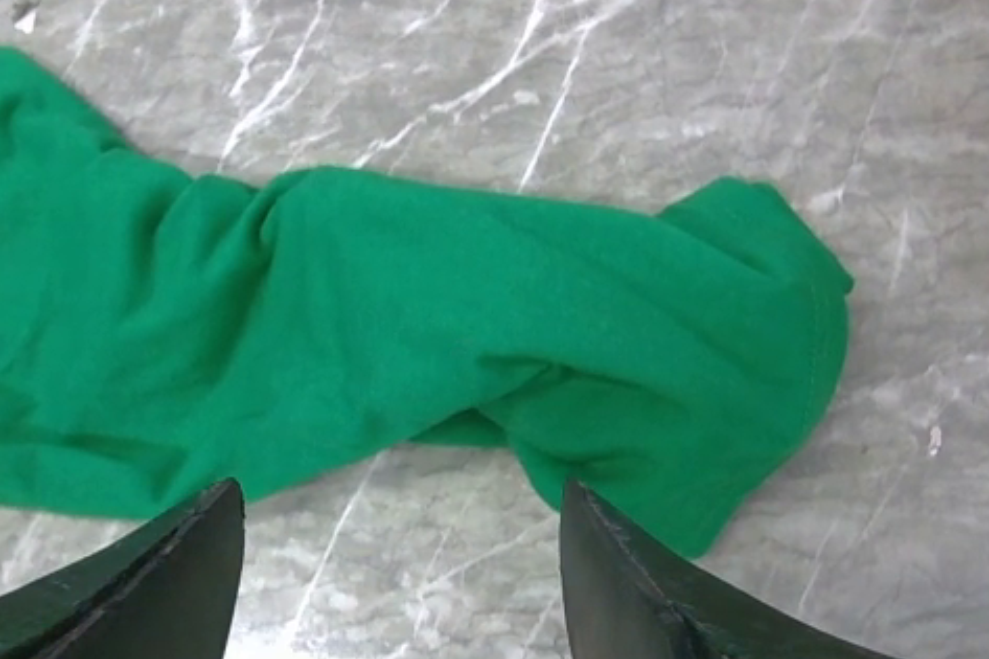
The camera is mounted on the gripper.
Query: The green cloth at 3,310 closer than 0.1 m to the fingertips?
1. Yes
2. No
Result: 2. No
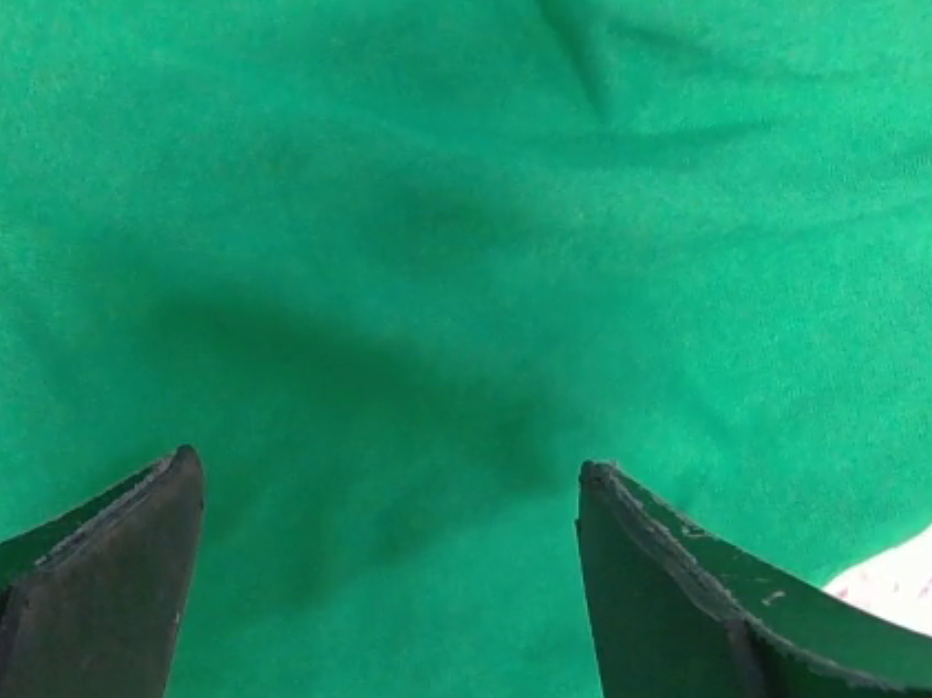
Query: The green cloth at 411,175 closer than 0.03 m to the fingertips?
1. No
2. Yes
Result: 1. No
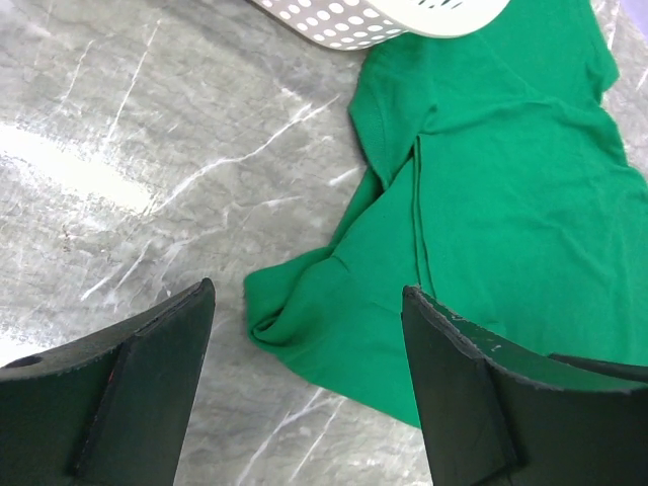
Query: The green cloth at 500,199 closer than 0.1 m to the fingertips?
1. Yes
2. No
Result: 2. No
